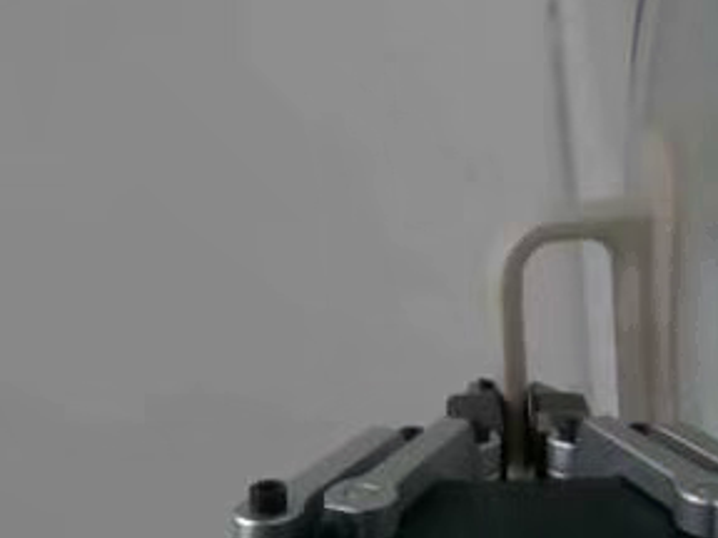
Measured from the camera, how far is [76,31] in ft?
1.884

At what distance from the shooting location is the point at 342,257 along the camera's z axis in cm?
57.9

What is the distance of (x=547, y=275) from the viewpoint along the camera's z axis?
56.1 centimetres

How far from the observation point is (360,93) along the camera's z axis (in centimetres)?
55.6

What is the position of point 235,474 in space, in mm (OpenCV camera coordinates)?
(-86, 147, 619)

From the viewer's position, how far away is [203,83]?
570 millimetres

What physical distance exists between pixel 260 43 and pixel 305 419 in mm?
265

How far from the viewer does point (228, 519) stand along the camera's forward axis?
2.054ft

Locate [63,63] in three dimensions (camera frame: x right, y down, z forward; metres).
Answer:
(-0.199, -0.141, 0.579)

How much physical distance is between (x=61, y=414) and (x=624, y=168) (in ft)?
1.461

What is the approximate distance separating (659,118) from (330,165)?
0.304 m

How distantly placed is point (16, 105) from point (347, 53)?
231 mm

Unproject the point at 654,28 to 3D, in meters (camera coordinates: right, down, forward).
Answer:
(0.106, -0.086, 0.277)

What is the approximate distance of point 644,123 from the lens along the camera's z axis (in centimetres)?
31.9

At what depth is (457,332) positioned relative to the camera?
1.894 feet

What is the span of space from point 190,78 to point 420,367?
254 millimetres

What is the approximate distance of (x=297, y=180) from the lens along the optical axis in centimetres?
57.3

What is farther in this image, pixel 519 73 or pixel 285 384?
pixel 285 384

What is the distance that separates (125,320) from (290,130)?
0.179m

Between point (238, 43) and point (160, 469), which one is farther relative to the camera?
point (160, 469)
